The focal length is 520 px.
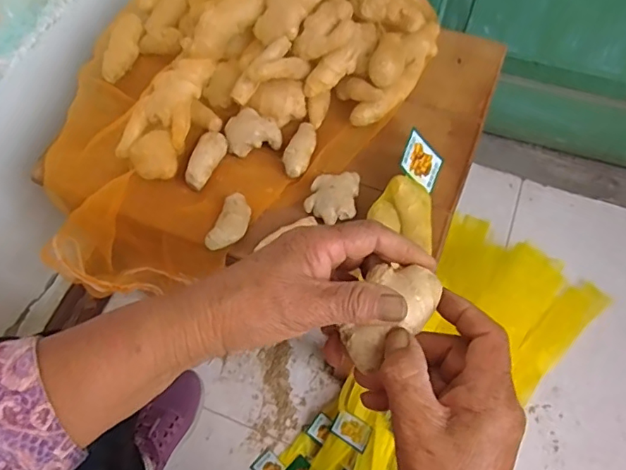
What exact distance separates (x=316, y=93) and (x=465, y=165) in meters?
0.170

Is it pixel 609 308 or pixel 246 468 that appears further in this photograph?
pixel 609 308

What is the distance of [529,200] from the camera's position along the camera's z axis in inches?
42.03

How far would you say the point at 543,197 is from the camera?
1073 millimetres

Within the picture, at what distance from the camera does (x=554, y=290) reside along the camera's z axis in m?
0.953

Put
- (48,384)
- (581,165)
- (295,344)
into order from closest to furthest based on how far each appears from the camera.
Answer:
1. (48,384)
2. (295,344)
3. (581,165)

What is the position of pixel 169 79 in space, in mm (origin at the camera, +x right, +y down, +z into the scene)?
(-146, -157, 523)

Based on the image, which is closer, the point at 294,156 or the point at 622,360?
the point at 294,156

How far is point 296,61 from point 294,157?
101mm

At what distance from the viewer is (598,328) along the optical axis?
3.066 ft

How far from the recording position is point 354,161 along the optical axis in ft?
1.733

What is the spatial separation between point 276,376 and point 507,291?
415 millimetres

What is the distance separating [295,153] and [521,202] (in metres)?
0.697

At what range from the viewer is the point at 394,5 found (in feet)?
1.888

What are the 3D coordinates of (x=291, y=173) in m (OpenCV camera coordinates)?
(-0.022, -0.060, 0.512)

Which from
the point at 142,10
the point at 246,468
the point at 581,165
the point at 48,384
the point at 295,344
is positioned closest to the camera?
the point at 48,384

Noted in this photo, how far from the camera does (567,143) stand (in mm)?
1146

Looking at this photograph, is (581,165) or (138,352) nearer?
(138,352)

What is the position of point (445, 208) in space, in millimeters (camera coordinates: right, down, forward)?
(127, -25, 507)

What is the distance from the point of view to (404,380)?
26.3cm

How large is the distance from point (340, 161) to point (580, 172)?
0.800 m

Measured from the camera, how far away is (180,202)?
0.512m

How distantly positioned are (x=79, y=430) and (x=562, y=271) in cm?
90.8
